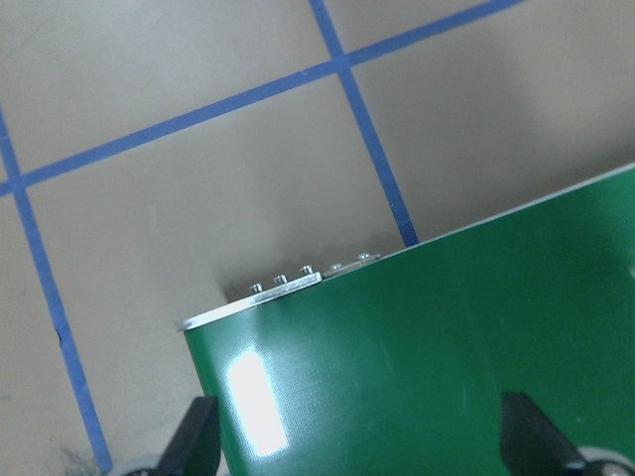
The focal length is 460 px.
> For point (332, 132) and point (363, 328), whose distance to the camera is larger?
point (332, 132)
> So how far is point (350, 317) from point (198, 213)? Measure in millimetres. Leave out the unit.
138
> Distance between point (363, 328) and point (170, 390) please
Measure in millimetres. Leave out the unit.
152
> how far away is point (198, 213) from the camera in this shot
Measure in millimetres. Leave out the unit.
314
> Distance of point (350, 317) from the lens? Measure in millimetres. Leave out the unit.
238
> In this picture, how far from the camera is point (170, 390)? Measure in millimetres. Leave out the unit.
306
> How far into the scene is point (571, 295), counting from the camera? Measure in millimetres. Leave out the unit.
234
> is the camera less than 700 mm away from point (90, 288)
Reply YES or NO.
YES
